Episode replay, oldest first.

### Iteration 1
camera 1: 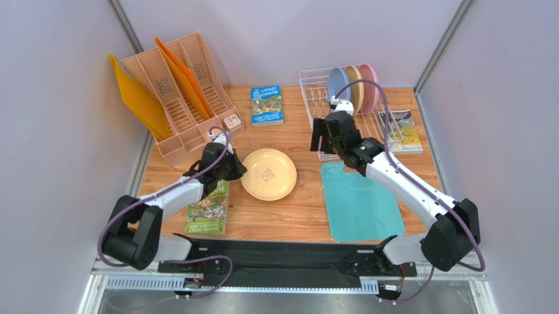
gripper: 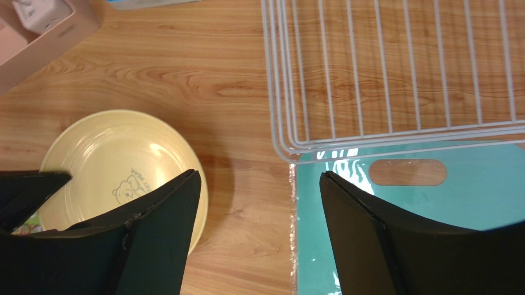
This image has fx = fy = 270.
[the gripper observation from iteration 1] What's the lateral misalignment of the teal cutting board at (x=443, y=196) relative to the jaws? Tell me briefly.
Roughly 8.2 inches to the right.

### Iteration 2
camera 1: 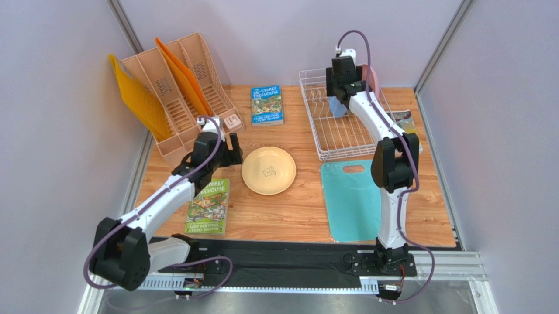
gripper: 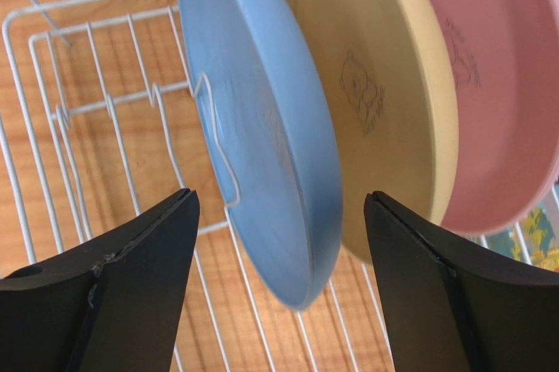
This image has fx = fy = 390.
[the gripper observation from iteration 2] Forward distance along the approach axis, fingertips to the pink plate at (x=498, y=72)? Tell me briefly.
Estimated 2.7 inches.
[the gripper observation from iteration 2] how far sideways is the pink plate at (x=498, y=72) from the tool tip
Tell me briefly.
For the pink plate at (x=498, y=72): 4.2 inches to the right.
